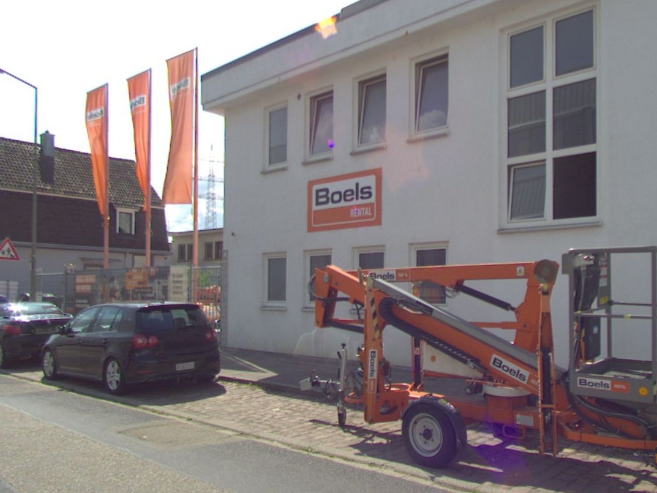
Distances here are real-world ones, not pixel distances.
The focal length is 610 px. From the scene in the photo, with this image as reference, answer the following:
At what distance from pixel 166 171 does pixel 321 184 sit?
6.91 m

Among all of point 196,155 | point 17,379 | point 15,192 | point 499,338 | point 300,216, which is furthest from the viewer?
point 15,192

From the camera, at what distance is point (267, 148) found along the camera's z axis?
527 inches

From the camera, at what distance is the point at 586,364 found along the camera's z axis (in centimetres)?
546

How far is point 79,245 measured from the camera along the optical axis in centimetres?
3644

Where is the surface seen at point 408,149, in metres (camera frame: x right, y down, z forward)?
(1.37, -1.60, 10.31)

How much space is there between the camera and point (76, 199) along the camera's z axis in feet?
121

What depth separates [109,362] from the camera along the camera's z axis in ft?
31.8

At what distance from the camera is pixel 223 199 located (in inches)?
564

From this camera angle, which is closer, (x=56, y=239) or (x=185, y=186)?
(x=185, y=186)

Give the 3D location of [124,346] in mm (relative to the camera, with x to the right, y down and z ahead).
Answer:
(-3044, 1471, 9424)

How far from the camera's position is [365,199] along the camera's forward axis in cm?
1097

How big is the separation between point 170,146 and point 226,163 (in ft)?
12.0

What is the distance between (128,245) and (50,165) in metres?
6.32

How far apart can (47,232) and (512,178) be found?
3184 cm

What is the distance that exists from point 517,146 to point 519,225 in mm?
1144

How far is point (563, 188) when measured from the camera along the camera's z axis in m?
11.2

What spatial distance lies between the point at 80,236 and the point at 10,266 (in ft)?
13.3

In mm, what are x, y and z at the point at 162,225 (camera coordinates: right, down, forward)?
(-10623, -1325, 40663)

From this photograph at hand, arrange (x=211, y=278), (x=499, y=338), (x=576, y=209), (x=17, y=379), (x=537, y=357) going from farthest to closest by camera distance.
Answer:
(x=211, y=278) > (x=17, y=379) > (x=576, y=209) > (x=499, y=338) > (x=537, y=357)

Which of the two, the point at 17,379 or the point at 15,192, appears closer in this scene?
the point at 17,379

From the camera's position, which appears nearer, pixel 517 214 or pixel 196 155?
pixel 517 214

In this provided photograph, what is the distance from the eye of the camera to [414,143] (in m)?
10.2
